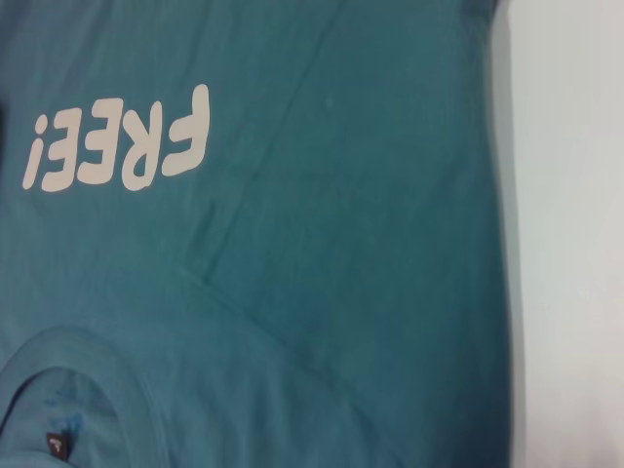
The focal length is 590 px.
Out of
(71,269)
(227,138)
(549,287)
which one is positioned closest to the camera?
(549,287)

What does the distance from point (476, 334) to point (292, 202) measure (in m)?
0.10

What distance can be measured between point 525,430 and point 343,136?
140 mm

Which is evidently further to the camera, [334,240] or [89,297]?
[89,297]

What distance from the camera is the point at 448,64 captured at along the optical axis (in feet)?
0.79

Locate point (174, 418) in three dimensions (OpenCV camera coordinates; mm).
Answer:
(-71, 91, 295)

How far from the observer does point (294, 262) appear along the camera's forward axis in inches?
10.58

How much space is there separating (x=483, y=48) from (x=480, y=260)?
0.276ft

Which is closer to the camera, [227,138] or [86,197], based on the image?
[227,138]

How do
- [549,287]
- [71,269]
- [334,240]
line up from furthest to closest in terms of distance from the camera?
1. [71,269]
2. [334,240]
3. [549,287]

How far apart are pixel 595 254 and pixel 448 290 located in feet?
0.17

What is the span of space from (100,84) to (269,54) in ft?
0.47

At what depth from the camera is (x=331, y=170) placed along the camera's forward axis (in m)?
0.27

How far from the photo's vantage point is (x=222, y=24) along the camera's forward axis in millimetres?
326

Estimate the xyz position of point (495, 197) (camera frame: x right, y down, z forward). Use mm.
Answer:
(66, -14, 222)

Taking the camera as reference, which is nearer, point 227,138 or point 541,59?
point 541,59

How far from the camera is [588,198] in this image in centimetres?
20.4

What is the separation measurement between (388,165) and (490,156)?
0.04 meters

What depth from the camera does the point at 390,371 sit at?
23.3 centimetres

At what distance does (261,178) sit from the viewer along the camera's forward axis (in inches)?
11.38

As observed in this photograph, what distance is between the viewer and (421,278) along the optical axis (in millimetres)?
232

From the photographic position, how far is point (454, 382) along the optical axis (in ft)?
0.71

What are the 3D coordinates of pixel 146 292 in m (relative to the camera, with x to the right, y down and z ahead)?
(-0.093, 0.031, 0.323)
